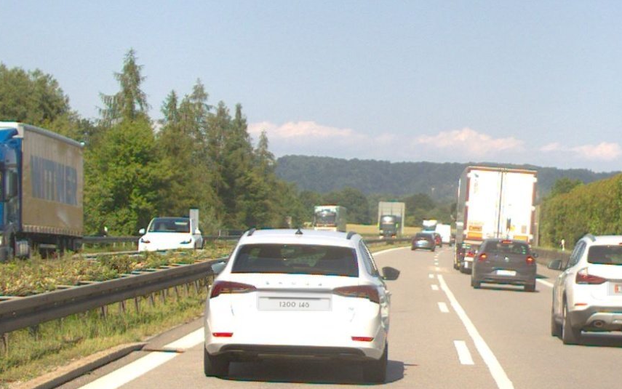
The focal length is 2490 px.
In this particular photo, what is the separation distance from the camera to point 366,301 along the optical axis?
21481 millimetres

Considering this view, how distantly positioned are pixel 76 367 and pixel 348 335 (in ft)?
9.58

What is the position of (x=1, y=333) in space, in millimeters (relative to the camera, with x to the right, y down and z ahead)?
(-2671, 1195, 21633)

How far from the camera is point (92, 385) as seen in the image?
71.8ft

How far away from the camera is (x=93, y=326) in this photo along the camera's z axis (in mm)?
28494

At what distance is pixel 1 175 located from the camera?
71.1 meters

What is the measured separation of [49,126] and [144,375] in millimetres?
48677

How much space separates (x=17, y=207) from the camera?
226 ft

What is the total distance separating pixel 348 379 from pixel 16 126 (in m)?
50.4

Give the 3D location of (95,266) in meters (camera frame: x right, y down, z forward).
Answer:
(-2.70, 0.90, 31.38)

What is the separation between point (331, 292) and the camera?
21370 millimetres

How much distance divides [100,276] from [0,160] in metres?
39.8

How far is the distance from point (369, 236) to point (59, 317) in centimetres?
412

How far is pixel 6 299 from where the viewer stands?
76.5ft

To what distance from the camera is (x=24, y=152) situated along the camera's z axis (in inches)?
2726

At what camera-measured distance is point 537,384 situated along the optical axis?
24191 mm

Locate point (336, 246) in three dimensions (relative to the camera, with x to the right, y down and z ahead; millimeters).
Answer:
(218, 444, 21697)
